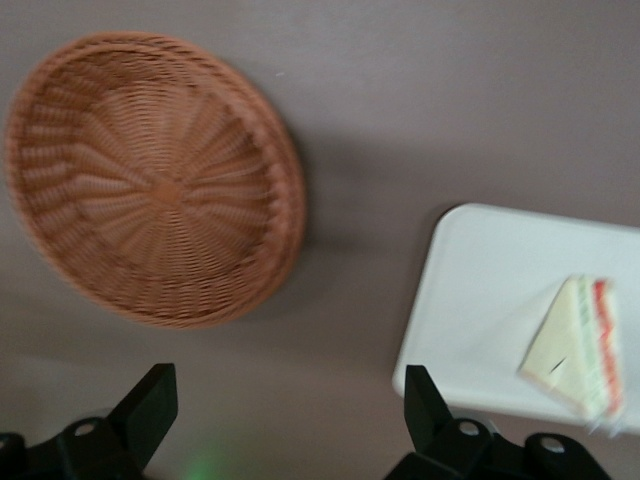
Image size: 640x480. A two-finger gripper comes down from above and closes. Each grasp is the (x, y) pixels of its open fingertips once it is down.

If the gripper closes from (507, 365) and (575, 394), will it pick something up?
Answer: No

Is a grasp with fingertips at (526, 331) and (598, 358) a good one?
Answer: No

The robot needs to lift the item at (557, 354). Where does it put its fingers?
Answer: [[548, 397], [632, 378]]

